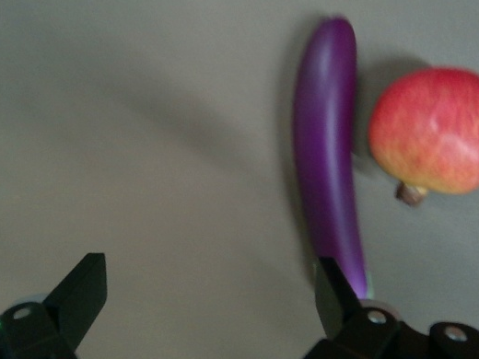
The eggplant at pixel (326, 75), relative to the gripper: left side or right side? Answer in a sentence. I'd say right.
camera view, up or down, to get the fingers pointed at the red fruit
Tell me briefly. Needs to go up.
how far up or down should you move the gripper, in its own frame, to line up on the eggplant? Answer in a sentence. You need 9.7 cm up.
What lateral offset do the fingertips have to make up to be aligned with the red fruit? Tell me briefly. 12.1 cm right or so.
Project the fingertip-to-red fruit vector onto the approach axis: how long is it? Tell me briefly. Around 3.1 cm to go.
